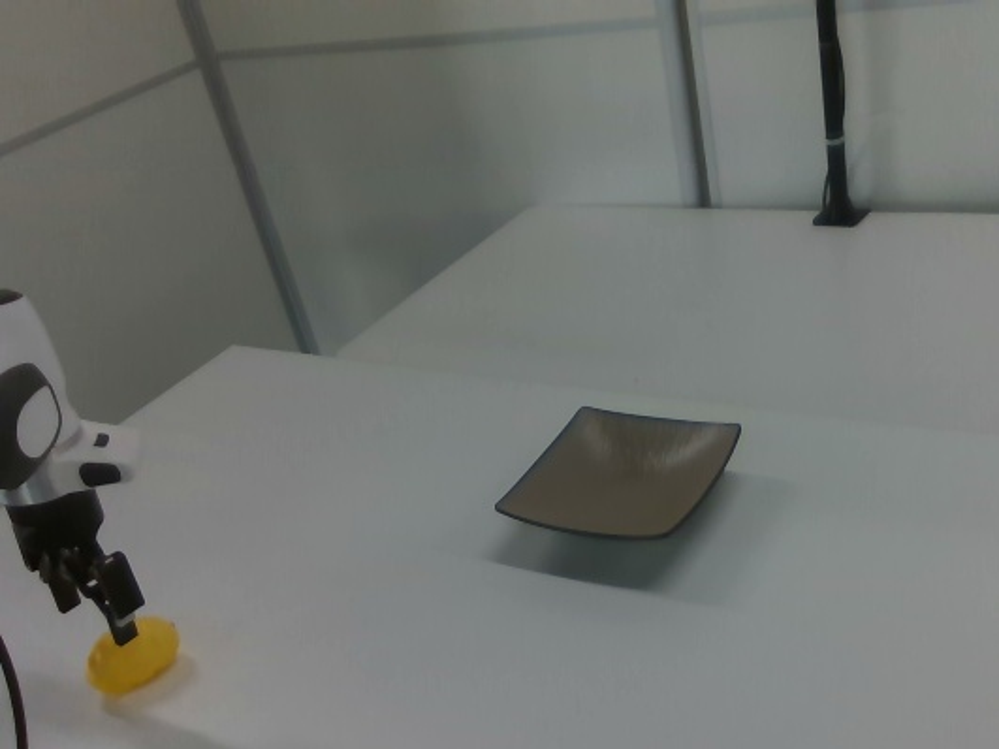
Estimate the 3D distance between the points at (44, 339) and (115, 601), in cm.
24.4
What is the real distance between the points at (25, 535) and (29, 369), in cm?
17.6
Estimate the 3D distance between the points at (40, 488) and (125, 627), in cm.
16.5
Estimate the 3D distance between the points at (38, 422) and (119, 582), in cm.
19.3
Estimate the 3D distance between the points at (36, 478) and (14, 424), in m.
0.118
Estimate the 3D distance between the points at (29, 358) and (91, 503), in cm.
16.0
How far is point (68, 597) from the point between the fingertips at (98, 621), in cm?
4.5
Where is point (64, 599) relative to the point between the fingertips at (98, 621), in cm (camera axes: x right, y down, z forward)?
-3.9, -2.0, 1.3
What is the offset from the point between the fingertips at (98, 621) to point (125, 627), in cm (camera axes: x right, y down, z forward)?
4.3, -0.1, -4.2
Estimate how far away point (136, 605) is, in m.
1.054
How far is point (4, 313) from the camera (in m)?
0.911
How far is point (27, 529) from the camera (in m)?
1.008
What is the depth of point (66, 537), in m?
1.019
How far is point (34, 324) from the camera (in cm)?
94.3
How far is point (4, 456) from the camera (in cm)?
86.9
